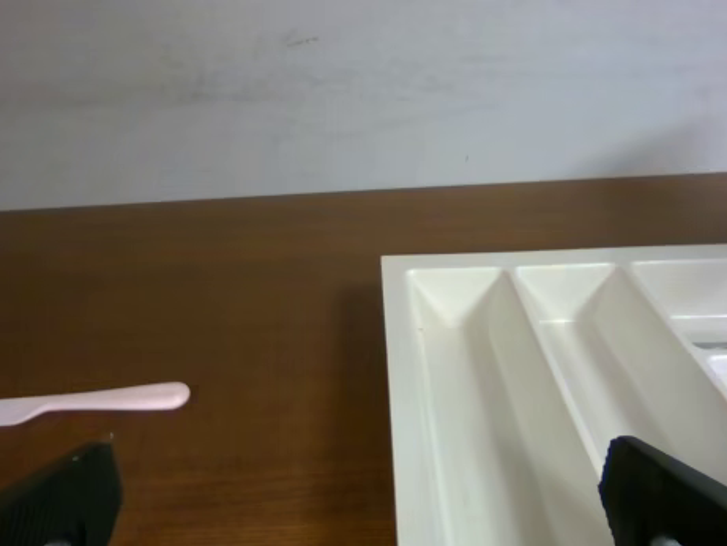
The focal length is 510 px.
* **side shift to align with the white utensil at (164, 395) (centimeters; count right as positive):** -13
* **fingers to the white utensil forward along the gripper's axis (centimeters):** 20
